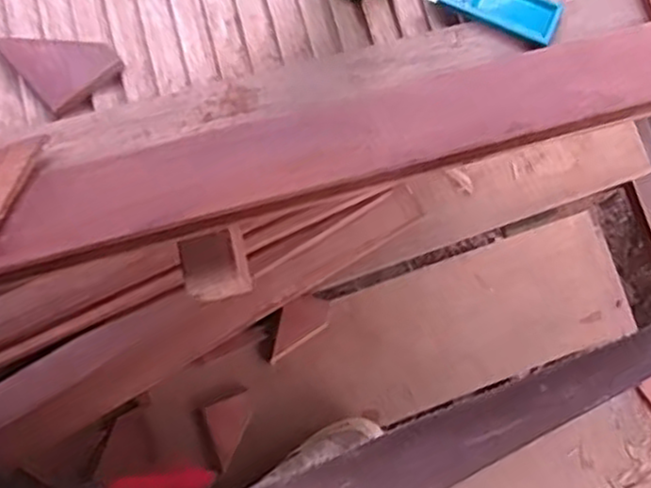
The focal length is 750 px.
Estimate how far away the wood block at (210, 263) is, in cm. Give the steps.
Edges: (207, 232), (222, 299)
Actual size ≈ 6.0 cm
Apparent size = √((222 - 207)² + (299 - 232)²) = 69 px
Depth = focal length · actual size / apparent size = 750 · 6.0 / 69 = 65.2 cm
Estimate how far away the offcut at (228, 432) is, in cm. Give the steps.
Edges: (224, 394), (224, 473)
Actual size ≈ 10.9 cm
Apparent size = 473 - 394 = 79 px
Depth = focal length · actual size / apparent size = 750 · 10.9 / 79 = 103.5 cm
